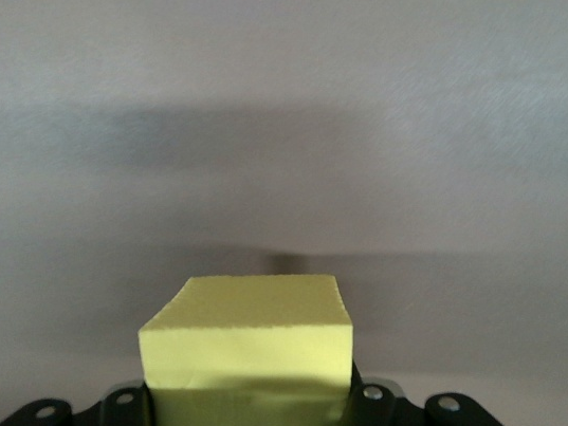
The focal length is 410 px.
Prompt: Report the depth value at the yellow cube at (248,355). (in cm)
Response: 10.9 cm.

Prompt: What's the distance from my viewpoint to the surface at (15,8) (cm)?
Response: 19.7 cm.

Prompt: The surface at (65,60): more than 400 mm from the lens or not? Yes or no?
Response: No.

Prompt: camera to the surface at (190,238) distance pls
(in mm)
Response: 213 mm.

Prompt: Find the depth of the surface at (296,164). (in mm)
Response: 198 mm.

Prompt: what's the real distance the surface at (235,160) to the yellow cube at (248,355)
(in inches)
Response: 4.4 in.

